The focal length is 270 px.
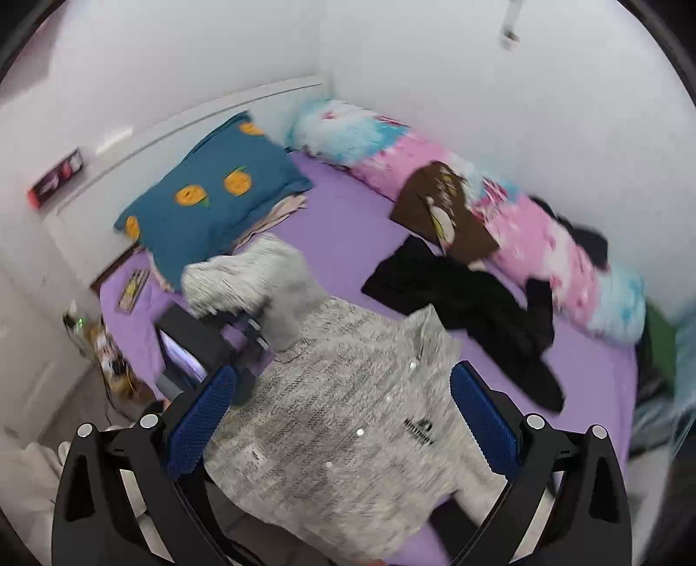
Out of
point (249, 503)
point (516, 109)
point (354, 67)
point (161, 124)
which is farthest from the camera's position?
point (354, 67)

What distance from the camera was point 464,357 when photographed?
698 mm

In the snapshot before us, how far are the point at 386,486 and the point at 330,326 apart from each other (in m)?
0.420

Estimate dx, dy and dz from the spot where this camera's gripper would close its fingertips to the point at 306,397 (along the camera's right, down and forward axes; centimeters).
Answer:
(-8.8, 20.5, 45.5)

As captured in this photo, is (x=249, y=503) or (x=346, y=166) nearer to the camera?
(x=249, y=503)

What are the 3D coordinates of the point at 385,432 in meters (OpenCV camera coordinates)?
(0.092, 0.321, 0.557)

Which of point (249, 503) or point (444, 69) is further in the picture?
point (444, 69)

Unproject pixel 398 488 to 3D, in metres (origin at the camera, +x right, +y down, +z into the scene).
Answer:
(0.121, 0.445, 0.488)

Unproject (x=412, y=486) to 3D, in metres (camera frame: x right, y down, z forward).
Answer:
(0.152, 0.439, 0.485)

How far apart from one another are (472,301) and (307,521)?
2.444ft

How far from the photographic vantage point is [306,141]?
1.125m

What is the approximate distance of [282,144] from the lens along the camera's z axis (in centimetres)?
116.3

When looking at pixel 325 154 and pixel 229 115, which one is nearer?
pixel 229 115

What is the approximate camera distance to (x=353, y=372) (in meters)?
0.620

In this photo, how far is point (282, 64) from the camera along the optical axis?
929 mm

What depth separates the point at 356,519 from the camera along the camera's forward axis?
1.451 feet

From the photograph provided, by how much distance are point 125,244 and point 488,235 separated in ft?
4.284

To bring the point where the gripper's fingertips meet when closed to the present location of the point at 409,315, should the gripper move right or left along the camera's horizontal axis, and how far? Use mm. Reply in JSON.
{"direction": "right", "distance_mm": 181}

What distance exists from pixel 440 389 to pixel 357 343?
0.755ft

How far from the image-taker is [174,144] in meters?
0.718

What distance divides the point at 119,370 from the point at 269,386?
27.26 inches

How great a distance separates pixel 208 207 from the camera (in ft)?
2.333

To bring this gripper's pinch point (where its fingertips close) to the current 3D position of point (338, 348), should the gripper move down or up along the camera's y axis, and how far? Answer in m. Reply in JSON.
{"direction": "down", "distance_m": 0.098}

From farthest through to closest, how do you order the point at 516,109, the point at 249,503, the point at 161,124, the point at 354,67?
the point at 354,67, the point at 516,109, the point at 161,124, the point at 249,503

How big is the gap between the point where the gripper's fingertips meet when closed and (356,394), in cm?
51.2

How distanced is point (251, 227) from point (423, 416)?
749 mm

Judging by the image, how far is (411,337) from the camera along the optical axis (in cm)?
67.6
